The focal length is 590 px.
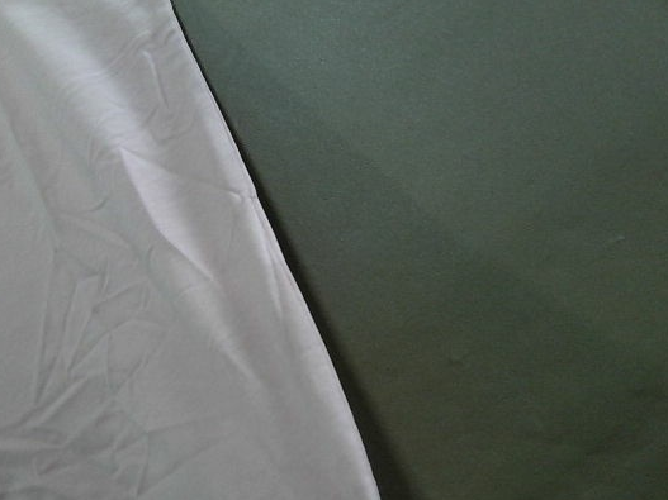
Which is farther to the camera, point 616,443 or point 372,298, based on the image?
point 372,298

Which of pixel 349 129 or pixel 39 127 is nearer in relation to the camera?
pixel 349 129

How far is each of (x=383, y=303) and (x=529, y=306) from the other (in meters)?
0.06

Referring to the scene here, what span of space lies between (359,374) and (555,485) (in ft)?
0.27

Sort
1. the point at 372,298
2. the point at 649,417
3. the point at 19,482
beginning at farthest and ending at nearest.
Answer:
1. the point at 19,482
2. the point at 372,298
3. the point at 649,417

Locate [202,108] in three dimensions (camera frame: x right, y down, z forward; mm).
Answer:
(-63, -68, 281)

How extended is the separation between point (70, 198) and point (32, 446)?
0.12 meters

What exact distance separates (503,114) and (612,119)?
0.04 metres

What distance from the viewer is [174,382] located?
0.840 ft

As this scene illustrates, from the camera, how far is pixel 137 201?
0.28m

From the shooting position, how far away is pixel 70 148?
0.979 ft

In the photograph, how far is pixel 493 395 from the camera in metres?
0.22

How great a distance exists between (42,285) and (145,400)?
0.08 meters

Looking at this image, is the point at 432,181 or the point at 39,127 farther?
the point at 39,127

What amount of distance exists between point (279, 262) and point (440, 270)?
67 millimetres

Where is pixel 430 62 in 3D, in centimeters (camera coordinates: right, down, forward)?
(4.2, -8.1, 25.5)

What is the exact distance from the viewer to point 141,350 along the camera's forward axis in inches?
10.39

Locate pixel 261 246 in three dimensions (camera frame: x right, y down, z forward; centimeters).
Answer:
(-3.1, -0.2, 25.4)

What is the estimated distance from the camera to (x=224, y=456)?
0.791ft

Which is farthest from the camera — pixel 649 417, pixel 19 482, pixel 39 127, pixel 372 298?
pixel 39 127

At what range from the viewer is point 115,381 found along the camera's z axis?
0.866ft

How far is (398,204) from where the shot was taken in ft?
0.81

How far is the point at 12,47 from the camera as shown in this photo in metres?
0.32
